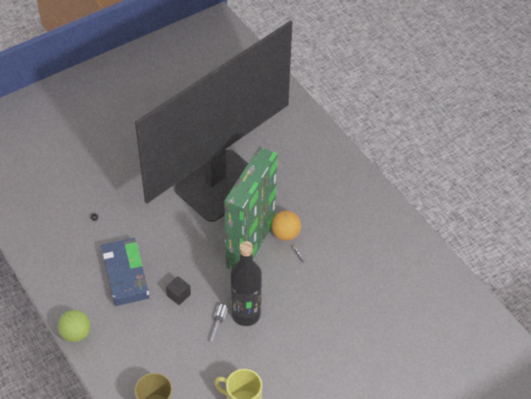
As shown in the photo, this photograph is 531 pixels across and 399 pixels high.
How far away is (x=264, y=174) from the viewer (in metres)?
2.60

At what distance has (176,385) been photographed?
257.2 cm

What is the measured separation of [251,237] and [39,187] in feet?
2.14

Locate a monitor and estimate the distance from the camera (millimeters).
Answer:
[213,125], 2720 millimeters

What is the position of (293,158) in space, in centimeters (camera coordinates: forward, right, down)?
(301.4, 8.0, -11.8)

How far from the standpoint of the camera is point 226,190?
2926 mm

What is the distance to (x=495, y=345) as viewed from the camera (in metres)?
2.65

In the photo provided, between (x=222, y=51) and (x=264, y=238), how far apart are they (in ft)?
2.38

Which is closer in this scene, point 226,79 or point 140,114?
point 226,79

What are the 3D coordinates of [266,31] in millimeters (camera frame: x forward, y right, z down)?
(4331, 5, -694)

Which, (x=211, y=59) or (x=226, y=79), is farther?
(x=211, y=59)

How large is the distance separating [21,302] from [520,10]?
2397 mm

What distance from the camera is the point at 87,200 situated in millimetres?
2910

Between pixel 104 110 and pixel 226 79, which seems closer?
pixel 226 79

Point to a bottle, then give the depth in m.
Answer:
(246, 288), 2.531 m

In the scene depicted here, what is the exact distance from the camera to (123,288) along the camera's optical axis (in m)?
2.70

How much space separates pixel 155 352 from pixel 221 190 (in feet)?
1.74

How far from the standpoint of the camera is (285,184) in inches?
116.34

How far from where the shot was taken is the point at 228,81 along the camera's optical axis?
8.670ft
